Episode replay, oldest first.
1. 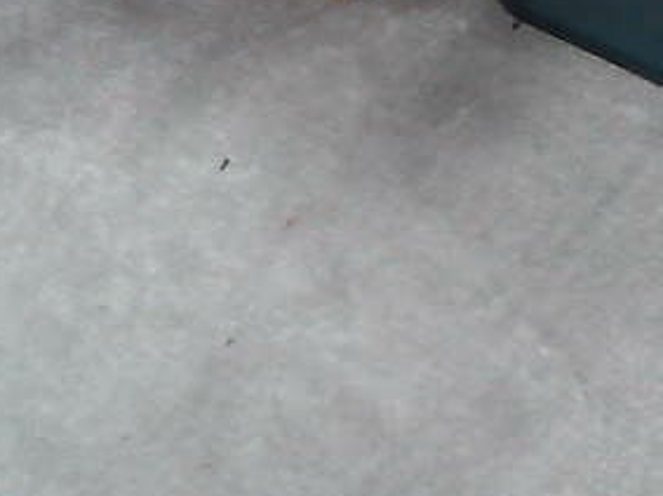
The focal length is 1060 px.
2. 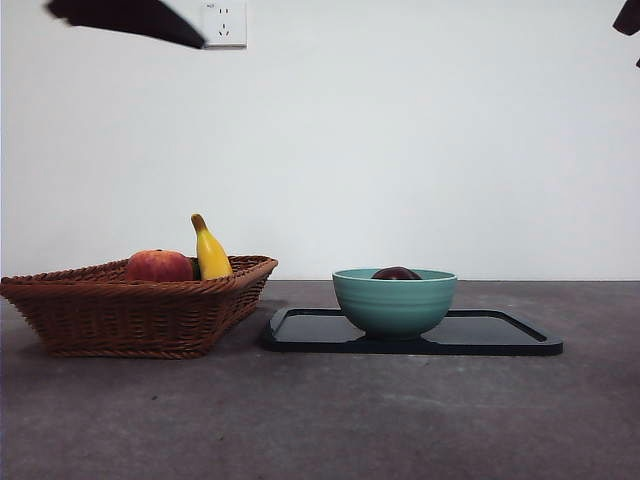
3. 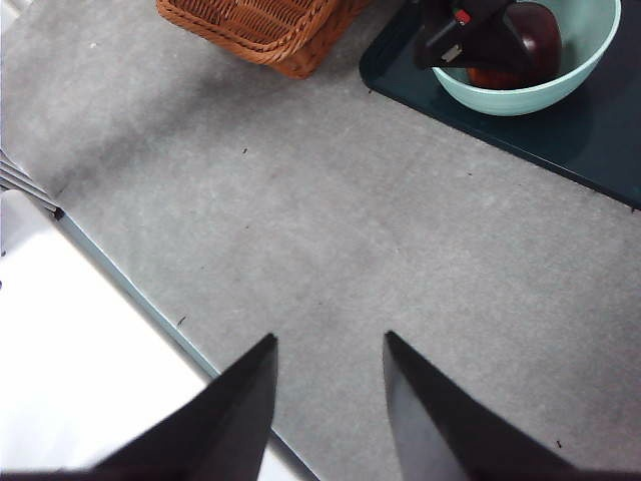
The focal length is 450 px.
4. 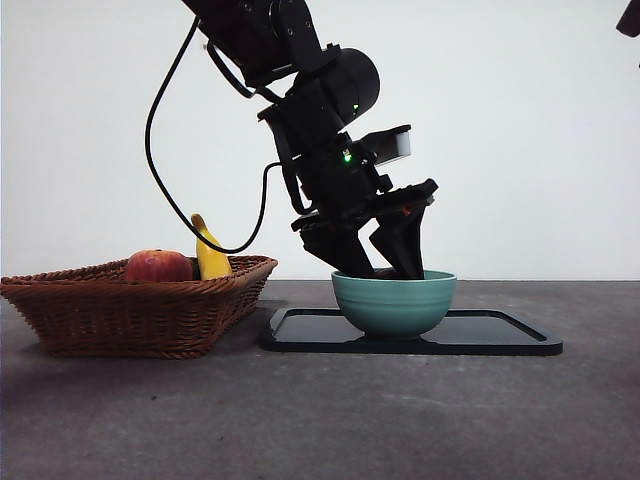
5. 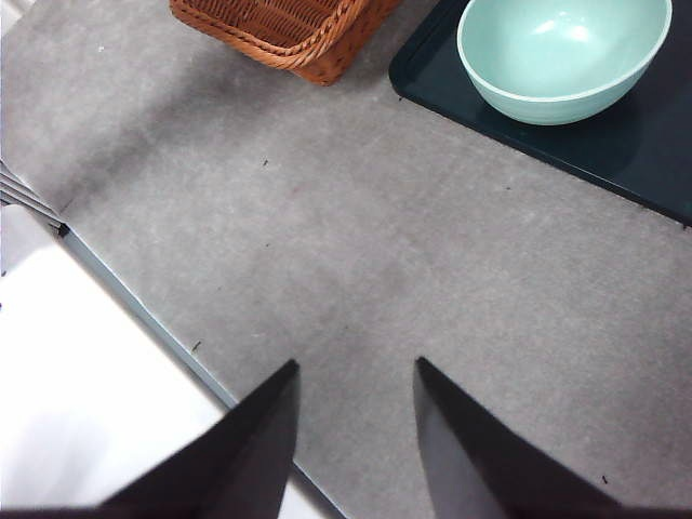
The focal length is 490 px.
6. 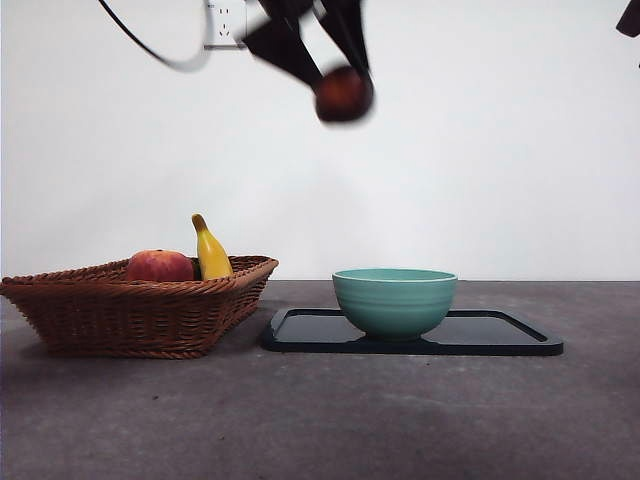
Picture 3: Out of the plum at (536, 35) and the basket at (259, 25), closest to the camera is the plum.
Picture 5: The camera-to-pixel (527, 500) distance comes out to 0.067m.
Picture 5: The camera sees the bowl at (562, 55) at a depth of 0.345m.
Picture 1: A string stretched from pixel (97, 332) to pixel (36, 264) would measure 0.048m.
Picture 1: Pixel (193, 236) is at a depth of 0.408m.
